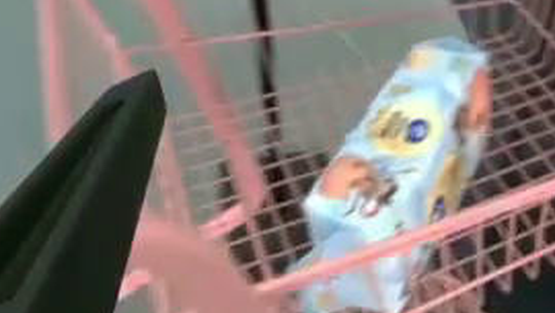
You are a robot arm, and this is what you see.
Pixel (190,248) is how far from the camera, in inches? It's about 11.2 in away.
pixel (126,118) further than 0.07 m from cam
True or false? true
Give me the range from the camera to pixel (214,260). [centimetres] 29.8 cm or so.
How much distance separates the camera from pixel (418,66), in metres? 0.545 m, roughly.
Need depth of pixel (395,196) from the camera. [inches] About 18.3 in from the camera.
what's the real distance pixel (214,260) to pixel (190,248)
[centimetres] Estimated: 1.8 cm.
